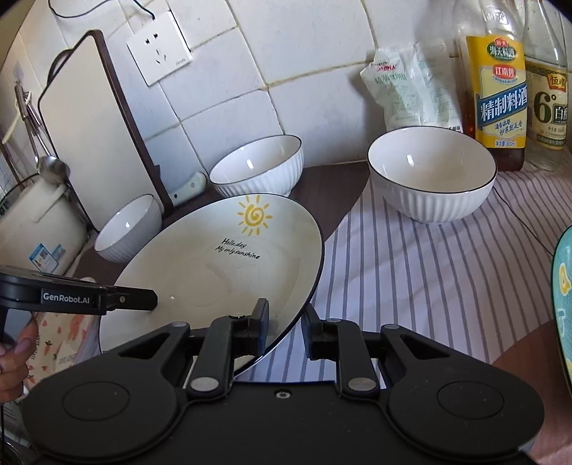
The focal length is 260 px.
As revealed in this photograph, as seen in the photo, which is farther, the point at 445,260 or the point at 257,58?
the point at 257,58

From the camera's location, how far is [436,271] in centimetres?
18.3

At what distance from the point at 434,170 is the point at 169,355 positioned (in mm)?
259

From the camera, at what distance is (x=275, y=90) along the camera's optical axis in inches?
11.92

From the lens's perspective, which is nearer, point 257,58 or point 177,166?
point 257,58

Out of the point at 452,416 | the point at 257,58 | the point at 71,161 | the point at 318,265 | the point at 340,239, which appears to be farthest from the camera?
the point at 71,161

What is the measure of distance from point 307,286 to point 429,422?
112 mm

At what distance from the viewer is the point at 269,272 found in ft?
0.628

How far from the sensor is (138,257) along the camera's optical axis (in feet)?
0.743

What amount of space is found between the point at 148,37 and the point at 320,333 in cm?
41.5

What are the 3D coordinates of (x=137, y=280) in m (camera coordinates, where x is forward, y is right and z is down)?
(0.214, -0.131, 0.030)

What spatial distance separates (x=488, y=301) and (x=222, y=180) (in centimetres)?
31.1

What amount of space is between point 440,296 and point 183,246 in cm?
22.2

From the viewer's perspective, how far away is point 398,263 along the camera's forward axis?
0.203 m

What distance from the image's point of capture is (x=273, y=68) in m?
0.280

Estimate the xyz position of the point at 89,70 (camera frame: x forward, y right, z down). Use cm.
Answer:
(26.7, -30.8, -28.2)

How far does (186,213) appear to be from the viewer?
39.3 centimetres

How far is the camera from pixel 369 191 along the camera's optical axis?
0.281m

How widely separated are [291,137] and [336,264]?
18.5cm

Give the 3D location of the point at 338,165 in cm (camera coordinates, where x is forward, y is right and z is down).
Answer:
(34.4, 7.6, -11.1)

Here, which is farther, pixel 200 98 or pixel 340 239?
pixel 200 98

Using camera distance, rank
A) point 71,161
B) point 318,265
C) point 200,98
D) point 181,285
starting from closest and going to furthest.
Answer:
point 318,265, point 181,285, point 200,98, point 71,161

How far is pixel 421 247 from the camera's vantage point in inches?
8.04
